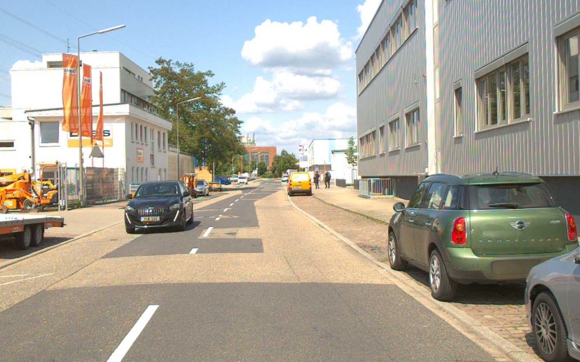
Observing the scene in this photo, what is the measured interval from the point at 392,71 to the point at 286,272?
2572cm

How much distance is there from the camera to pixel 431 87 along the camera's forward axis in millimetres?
25862

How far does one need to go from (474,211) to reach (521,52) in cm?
956

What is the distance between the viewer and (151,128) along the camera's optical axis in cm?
5020

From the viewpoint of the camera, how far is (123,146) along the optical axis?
42.4m

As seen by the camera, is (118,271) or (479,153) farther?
(479,153)

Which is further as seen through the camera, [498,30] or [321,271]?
[498,30]

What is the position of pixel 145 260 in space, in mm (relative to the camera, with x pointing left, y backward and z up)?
(2715, -11743, -1432)

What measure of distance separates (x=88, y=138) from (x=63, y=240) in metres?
21.8

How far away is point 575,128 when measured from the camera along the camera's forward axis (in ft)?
43.0

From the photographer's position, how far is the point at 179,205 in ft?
61.8

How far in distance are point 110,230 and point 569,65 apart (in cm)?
1389

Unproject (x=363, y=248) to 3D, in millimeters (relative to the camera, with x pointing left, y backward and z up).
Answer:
(-1625, -14092, -1440)

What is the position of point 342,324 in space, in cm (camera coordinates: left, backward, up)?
(-54, -656, -141)

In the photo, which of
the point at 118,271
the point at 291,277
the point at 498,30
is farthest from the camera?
the point at 498,30

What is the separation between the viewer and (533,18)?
49.7 feet

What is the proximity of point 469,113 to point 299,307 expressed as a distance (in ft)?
48.6

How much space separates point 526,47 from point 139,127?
35.2 m

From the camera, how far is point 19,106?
63158 mm

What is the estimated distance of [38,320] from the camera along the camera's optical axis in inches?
263

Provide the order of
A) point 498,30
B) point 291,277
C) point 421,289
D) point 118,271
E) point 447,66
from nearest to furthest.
1. point 421,289
2. point 291,277
3. point 118,271
4. point 498,30
5. point 447,66

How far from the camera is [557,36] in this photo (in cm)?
1383

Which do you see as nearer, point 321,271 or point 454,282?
point 454,282
